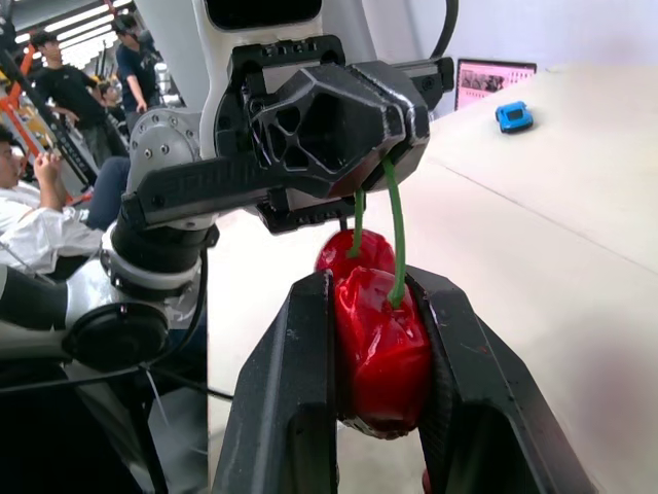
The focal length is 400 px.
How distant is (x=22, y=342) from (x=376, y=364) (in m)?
0.29

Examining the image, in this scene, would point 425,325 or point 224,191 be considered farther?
point 224,191

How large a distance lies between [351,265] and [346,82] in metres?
0.04

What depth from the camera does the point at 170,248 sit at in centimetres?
26.0

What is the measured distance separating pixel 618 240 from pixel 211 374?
401mm

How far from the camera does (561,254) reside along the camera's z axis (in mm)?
361

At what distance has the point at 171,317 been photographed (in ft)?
0.97

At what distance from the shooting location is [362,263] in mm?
85

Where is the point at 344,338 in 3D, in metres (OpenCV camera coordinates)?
(0.003, 0.015, 0.071)

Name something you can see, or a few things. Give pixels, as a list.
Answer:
- green stems [398,226]

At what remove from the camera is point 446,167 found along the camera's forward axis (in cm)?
58.2

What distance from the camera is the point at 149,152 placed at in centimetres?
22.1

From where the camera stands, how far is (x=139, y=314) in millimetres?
271

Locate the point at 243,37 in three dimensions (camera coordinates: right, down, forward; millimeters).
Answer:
(-30, -73, 137)

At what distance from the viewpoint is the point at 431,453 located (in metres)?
0.07

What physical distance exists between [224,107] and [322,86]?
0.07m

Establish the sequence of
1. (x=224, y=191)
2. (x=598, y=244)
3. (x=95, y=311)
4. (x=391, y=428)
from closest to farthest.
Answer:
(x=391, y=428) → (x=224, y=191) → (x=95, y=311) → (x=598, y=244)
